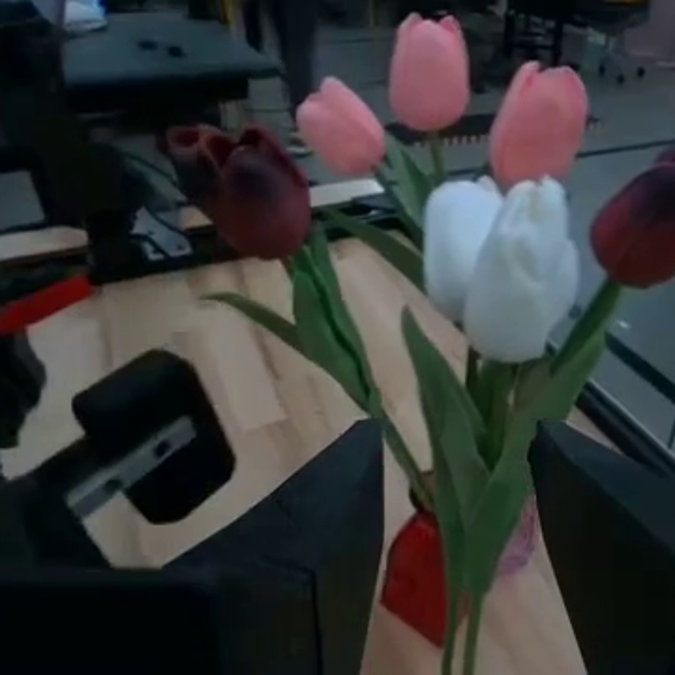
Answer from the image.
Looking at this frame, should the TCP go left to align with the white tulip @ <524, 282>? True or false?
false

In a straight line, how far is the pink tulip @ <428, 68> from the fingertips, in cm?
19.5

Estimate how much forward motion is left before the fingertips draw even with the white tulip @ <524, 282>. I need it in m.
0.058

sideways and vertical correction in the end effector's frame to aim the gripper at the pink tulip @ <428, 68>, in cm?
0.2 to the left, 7.3 up

